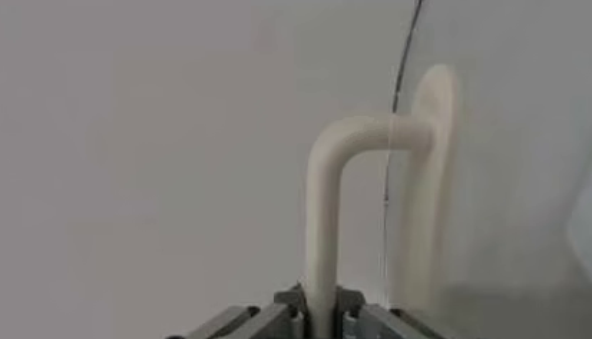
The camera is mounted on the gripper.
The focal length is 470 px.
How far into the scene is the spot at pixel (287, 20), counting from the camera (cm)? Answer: roughly 53.7 centimeters
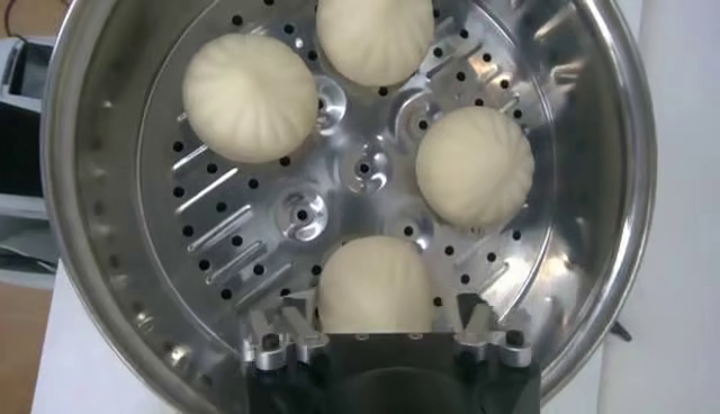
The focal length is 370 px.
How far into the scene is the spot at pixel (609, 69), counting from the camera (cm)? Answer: roughly 19.1 centimeters
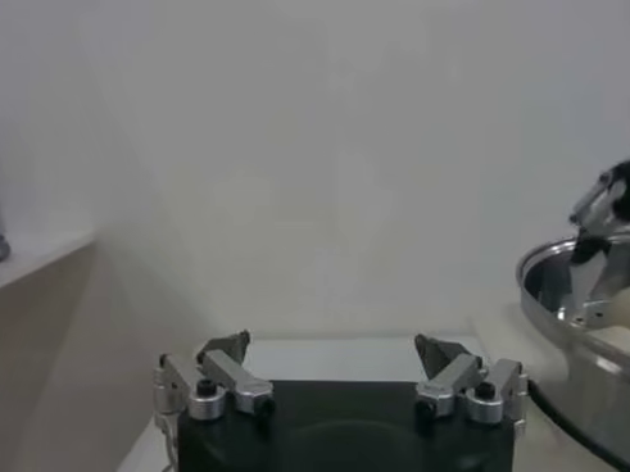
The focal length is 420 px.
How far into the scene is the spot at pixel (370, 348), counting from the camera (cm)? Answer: roughly 63.8 centimeters
